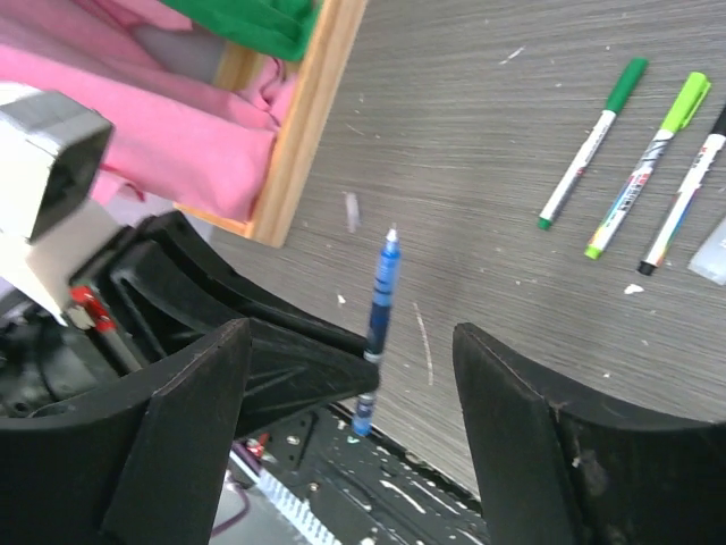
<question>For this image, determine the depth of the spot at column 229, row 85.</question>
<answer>In this image, the depth of the spot at column 229, row 85 is roughly 27.0 inches.</answer>
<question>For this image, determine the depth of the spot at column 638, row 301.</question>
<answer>In this image, the depth of the spot at column 638, row 301 is roughly 12.0 inches.</answer>
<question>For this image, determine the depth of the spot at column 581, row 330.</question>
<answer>In this image, the depth of the spot at column 581, row 330 is roughly 12.8 inches.</answer>
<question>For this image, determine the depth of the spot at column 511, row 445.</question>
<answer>In this image, the depth of the spot at column 511, row 445 is roughly 3.7 inches.</answer>
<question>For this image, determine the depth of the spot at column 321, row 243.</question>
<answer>In this image, the depth of the spot at column 321, row 243 is roughly 20.9 inches.</answer>
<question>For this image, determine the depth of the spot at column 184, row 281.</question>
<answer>In this image, the depth of the spot at column 184, row 281 is roughly 7.1 inches.</answer>
